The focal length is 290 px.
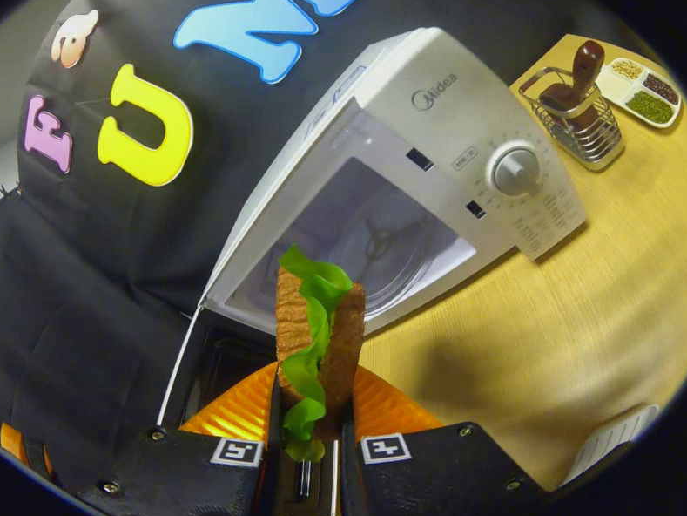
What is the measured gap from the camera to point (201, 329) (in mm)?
283

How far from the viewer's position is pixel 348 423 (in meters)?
0.087

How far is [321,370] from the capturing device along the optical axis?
0.105 m

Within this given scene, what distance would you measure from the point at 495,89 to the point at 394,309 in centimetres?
28.8

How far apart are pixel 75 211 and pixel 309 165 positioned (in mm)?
1022

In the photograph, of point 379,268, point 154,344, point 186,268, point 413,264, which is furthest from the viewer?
point 154,344

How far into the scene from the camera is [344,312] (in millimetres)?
117

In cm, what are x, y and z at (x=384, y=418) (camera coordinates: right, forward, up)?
(1.7, 8.8, -6.8)

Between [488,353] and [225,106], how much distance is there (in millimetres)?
633

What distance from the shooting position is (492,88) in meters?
0.122

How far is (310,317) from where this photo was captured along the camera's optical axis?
0.358 ft

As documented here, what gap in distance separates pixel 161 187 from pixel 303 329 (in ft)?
2.296

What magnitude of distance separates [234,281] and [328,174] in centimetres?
18.2

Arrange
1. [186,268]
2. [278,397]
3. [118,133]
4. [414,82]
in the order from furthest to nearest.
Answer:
[186,268] > [118,133] > [414,82] > [278,397]

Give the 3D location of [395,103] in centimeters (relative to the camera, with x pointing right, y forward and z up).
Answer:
(3.3, 13.4, 9.8)

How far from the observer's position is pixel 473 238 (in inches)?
9.91

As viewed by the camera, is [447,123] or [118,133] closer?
[447,123]

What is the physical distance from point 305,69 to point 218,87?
0.595 feet

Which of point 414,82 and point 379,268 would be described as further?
point 379,268

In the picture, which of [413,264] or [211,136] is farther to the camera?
[211,136]

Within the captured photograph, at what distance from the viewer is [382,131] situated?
17.1 centimetres

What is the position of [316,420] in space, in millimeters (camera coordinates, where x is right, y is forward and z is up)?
(-9, 96, -76)

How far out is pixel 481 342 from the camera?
0.824 feet
